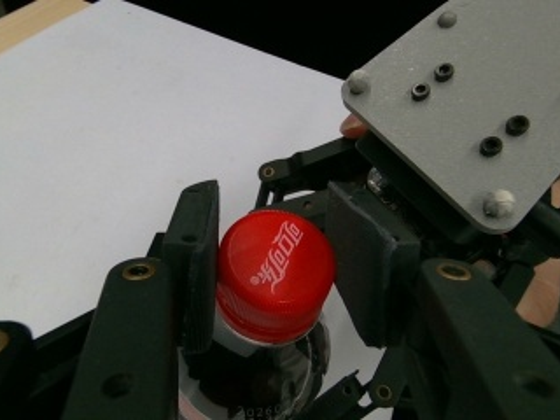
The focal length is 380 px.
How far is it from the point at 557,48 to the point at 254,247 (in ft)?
0.315

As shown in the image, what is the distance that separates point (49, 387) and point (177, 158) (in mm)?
311

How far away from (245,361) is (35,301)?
215mm

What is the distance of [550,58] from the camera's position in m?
0.107

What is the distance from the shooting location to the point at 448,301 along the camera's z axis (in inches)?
2.67

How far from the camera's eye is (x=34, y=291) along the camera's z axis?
0.842ft

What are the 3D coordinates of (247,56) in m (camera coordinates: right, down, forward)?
(-0.042, -0.194, 0.479)

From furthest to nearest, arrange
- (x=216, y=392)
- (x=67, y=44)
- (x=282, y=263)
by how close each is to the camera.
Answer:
1. (x=67, y=44)
2. (x=216, y=392)
3. (x=282, y=263)

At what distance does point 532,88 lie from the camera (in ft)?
0.347

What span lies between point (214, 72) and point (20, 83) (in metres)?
0.209

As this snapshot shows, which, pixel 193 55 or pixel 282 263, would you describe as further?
pixel 193 55

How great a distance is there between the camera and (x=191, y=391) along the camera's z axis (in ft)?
0.378

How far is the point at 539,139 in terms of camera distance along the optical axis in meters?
0.103

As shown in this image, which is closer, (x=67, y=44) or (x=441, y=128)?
(x=441, y=128)

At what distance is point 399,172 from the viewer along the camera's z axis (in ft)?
0.402

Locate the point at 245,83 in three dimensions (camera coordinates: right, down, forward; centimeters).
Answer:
(-4.1, -14.9, 44.6)

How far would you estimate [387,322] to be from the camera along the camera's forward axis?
0.085 metres

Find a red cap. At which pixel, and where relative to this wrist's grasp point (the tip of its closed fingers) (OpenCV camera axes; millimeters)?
[275,273], offset (-1, 8, -23)
